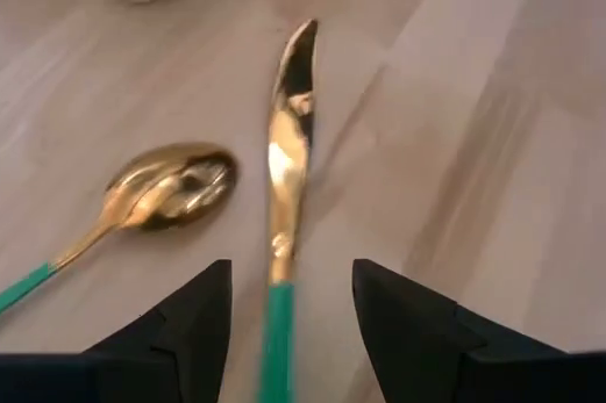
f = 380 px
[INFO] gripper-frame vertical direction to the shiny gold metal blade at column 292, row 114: up
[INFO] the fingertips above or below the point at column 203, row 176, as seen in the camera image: below
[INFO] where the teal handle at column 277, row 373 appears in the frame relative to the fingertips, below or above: below
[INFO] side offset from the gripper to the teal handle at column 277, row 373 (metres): left 0.003
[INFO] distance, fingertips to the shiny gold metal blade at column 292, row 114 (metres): 0.077
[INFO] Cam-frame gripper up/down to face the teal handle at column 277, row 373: down
